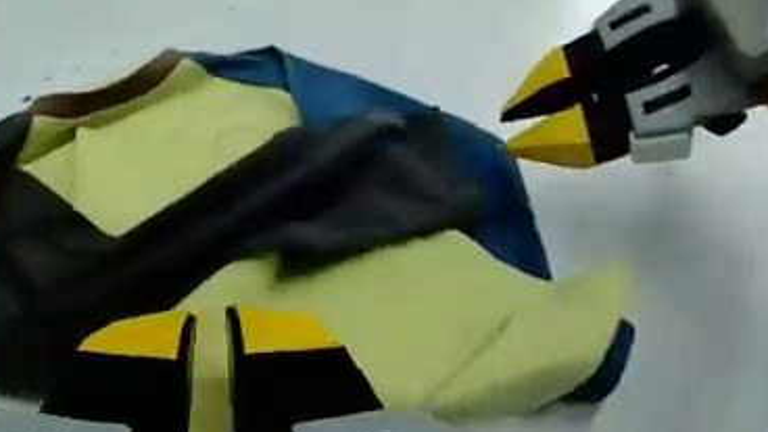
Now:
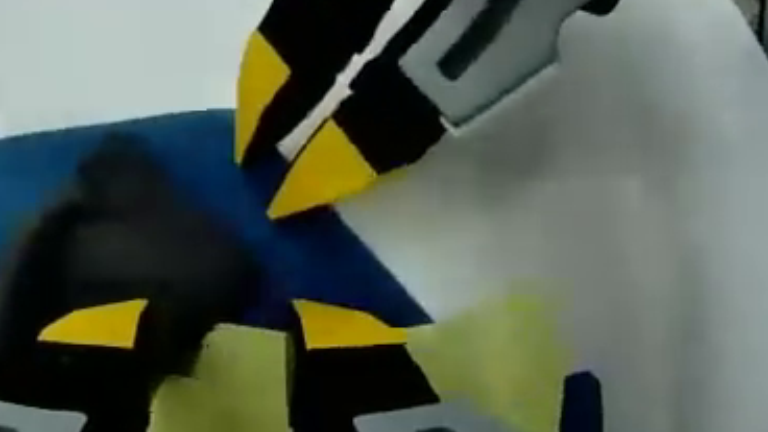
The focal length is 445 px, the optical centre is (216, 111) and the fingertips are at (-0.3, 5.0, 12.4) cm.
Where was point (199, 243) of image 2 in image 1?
[459, 184]
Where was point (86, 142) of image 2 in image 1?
[403, 102]
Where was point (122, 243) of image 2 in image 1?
[416, 163]
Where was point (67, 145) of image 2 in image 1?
[386, 96]
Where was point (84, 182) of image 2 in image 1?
[405, 123]
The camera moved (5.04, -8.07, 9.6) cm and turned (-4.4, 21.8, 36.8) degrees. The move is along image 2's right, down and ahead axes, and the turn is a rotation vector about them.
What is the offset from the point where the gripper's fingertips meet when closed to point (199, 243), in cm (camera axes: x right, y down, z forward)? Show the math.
Match in image 1: (459, 184)
Lens distortion: too large to triangulate
Estimated depth ≈ 14.5 cm
Right of the camera = (x - centre x) * depth / focal length = (199 - 216) * 14.5 / 445 = -0.6 cm
Down from the camera = (y - centre y) * depth / focal length = (243 - 111) * 14.5 / 445 = 4.3 cm
Offset = (right, down, depth) - fingertips = (-0.6, 4.3, 14.5) - (-0.3, 5.0, 12.4) = (-0.3, -0.7, 2.1) cm
Between the fingers? no
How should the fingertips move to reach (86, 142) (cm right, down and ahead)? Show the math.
Match in image 1: (403, 102)
Lens distortion: too large to triangulate
Estimated depth ≈ 19.6 cm
Right of the camera ≈ -5.9 cm
Down from the camera ≈ 1.4 cm
Offset = (right, down, depth) - fingertips = (-5.9, 1.4, 19.6) - (-0.3, 5.0, 12.4) = (-5.6, -3.6, 7.2) cm
Between the fingers? no
